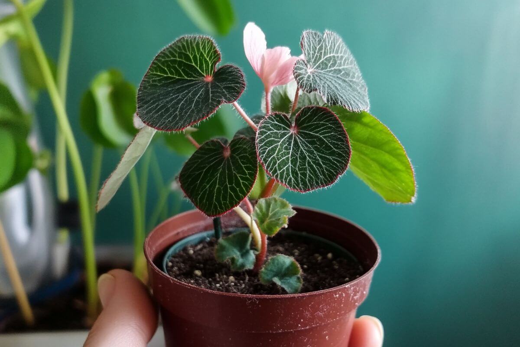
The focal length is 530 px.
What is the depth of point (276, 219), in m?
0.187
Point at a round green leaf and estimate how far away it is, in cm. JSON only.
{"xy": [186, 85], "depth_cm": 18.0}
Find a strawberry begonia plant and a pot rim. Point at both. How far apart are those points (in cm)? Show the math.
Strawberry begonia plant: pixel (269, 142), depth ≈ 17.1 cm
Pot rim: pixel (270, 295), depth ≈ 17.7 cm
Difference in the image plane ≈ 5.1 cm
Depth difference = 17.7 − 17.1 = 0.6 cm
Total distance = √(difference in the image plane² + depth difference²) = √(5.1² + 0.6²) = 5.1 cm
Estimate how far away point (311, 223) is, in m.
0.251
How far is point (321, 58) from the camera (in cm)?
18.3
